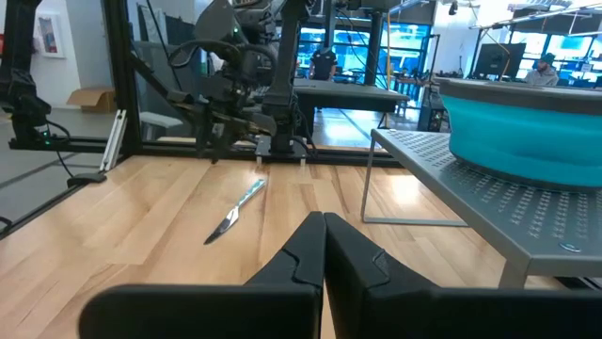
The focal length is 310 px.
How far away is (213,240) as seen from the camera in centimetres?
43.0

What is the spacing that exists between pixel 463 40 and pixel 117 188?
480.3 cm

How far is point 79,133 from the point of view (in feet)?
2.646

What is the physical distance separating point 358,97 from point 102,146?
2.651 feet

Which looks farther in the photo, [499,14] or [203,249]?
[499,14]

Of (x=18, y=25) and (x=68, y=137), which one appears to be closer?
(x=18, y=25)

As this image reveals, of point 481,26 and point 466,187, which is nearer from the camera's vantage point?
point 466,187

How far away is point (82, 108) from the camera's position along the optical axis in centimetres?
378.3

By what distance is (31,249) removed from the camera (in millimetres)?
382

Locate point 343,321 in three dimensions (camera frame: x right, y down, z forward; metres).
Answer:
(0.011, 0.037, 0.074)

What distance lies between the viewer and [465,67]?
13.933 feet

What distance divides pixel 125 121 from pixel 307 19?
47.6 centimetres

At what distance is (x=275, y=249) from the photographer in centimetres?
42.0

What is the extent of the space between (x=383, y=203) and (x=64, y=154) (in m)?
0.741

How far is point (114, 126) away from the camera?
2.210 feet

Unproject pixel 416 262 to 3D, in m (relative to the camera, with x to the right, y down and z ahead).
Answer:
(0.158, 0.123, 0.412)

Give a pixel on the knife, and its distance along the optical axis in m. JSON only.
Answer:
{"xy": [236, 214], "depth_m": 0.503}

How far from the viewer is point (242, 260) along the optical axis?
39.4 cm
